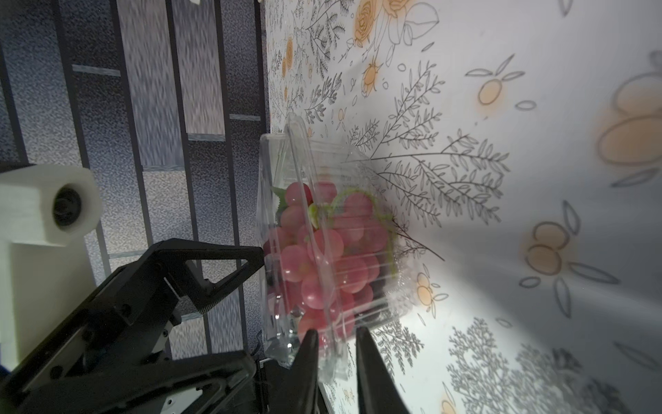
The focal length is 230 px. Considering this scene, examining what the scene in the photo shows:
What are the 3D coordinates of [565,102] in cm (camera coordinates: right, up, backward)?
(6.8, 2.9, -6.8)

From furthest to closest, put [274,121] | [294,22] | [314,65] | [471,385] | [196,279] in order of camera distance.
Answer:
1. [274,121]
2. [294,22]
3. [314,65]
4. [196,279]
5. [471,385]

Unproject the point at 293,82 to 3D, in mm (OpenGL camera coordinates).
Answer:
(-56, 167, -328)

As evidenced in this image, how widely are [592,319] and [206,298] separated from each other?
0.226 m

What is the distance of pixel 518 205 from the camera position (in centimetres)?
8.1

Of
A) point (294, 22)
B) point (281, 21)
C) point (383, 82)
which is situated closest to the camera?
point (383, 82)

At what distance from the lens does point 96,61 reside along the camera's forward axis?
1.486 feet

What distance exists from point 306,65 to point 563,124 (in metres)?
0.263

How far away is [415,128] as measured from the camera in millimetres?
122

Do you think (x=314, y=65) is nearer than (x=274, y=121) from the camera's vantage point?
Yes

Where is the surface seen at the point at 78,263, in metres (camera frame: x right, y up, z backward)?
(-0.144, -0.029, -0.131)

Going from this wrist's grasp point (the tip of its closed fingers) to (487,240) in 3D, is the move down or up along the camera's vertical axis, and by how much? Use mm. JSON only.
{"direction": "up", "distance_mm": 39}

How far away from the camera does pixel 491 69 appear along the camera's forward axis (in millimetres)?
86

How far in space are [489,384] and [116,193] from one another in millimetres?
677

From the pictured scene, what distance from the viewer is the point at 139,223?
0.526 m

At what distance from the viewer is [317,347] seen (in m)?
0.078

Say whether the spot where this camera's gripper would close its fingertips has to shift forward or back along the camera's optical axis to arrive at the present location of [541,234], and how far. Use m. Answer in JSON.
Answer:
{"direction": "back", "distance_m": 0.020}

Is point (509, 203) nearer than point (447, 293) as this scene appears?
Yes

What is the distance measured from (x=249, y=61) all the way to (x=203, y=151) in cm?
23.0

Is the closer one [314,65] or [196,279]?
[196,279]

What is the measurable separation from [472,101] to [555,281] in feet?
0.219

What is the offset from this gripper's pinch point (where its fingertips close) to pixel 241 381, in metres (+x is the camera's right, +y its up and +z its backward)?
(-0.045, -0.028, -0.017)

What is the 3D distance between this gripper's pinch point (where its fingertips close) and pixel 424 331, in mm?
62

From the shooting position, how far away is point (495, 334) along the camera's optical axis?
9.2cm

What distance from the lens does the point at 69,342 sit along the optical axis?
0.386 ft

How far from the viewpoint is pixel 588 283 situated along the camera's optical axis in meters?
0.066

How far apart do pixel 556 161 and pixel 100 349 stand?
0.744 ft
